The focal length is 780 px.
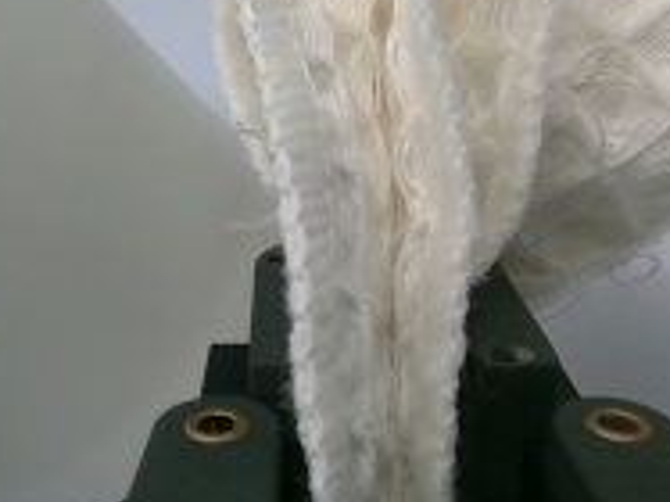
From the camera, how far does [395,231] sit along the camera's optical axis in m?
0.078

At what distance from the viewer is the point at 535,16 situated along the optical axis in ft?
0.279

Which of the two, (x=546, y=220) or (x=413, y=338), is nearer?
(x=413, y=338)

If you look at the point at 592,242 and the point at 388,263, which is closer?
the point at 388,263

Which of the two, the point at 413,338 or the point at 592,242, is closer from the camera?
the point at 413,338

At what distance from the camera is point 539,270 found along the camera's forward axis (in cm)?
10.7

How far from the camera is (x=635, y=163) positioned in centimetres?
9.6

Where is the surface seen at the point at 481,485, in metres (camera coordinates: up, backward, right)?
(-0.023, -0.077, 0.014)

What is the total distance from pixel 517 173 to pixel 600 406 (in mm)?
25

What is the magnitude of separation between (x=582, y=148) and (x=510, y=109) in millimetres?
17

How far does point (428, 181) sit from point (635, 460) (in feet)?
0.104

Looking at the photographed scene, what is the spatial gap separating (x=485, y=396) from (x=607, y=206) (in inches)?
1.46

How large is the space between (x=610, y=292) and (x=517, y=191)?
0.100m

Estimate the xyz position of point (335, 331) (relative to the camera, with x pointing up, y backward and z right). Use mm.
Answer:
(-8, -73, 0)

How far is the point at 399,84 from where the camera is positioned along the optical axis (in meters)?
0.079

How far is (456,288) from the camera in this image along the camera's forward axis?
0.075 metres

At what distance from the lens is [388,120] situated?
8.0 cm

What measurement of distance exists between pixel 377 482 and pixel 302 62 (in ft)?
0.135

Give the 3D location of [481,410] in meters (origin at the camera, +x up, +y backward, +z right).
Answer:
(-0.015, -0.075, 0.014)

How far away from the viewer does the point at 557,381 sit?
76 millimetres

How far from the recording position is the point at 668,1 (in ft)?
0.333
